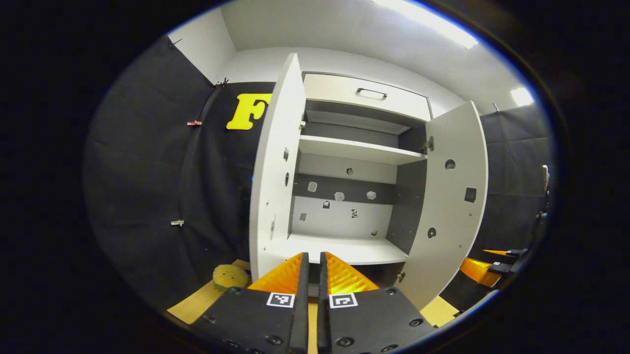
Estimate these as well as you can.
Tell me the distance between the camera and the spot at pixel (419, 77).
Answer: 41.0 inches.
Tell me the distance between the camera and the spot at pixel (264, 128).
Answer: 9.5 inches.
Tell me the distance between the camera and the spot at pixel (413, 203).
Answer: 23.0 inches.
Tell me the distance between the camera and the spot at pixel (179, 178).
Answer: 31.1 inches.
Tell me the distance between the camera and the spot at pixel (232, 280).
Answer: 21.3 inches.
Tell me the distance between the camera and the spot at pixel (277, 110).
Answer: 10.1 inches.
